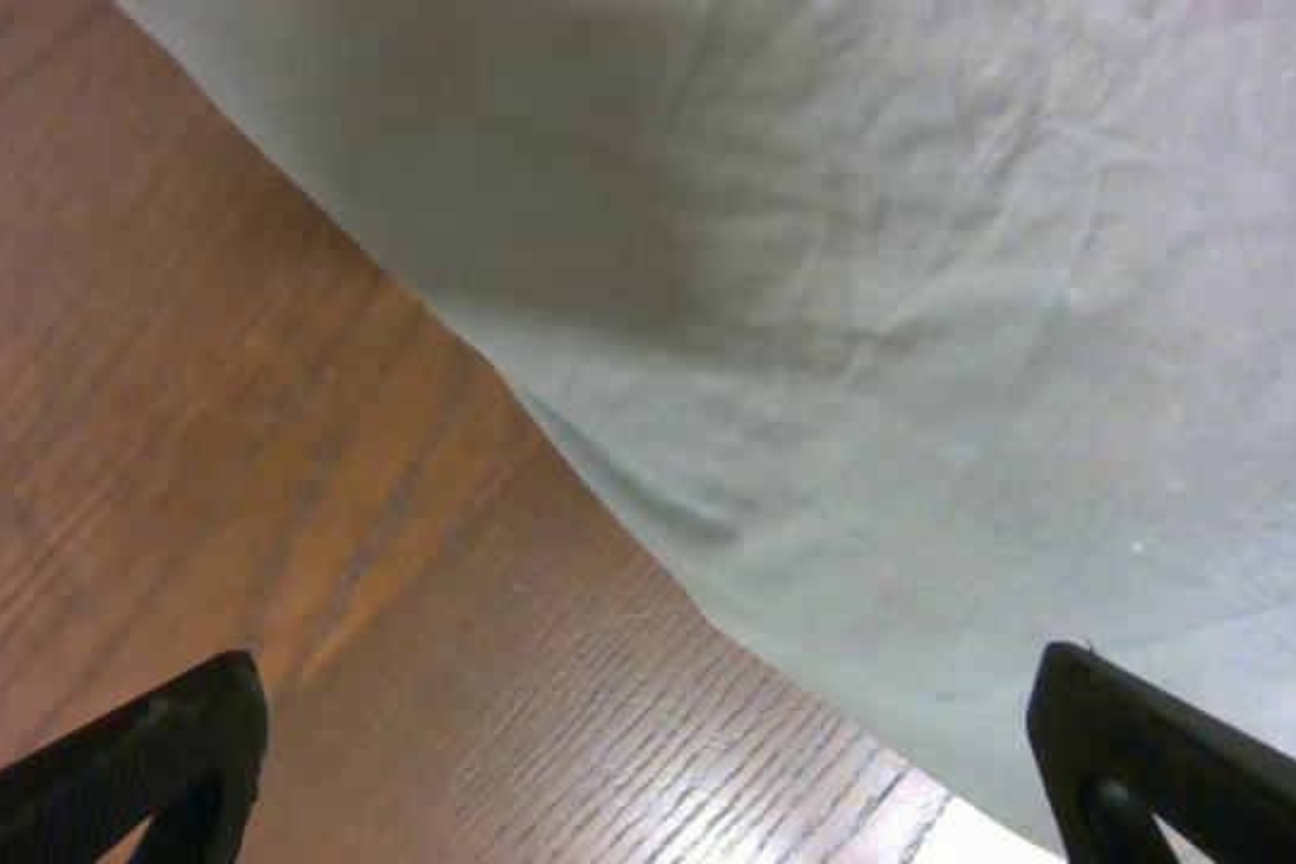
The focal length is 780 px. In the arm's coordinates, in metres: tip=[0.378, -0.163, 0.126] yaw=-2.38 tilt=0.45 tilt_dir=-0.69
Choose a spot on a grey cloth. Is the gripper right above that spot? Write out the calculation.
Grey cloth: pixel (922, 277)
Spot straight below the gripper: (665, 572)
Offset right in the picture ~ 0.061 m
Offset up in the picture ~ 0.073 m
Picture right, in the arm's axes = (cos(yaw), sin(yaw)) = (cos(-2.38), sin(-2.38)) = (-0.724, -0.690)
Picture up, in the arm's axes = (-sin(yaw), cos(yaw)) = (0.690, -0.724)
Move = offset right * picture right + offset up * picture up = 0.061 * (-0.724, -0.690) + 0.073 * (0.690, -0.724) = (0.006, -0.095) m
Goal = tip + move = (0.378, -0.163) + (0.006, -0.095) = (0.384, -0.258) m
Distance to move = sqrt(0.006**2 + (-0.095)**2) = 0.095 m
Lined up (within 0.02 m)? 0.095 >= 0.02, so no
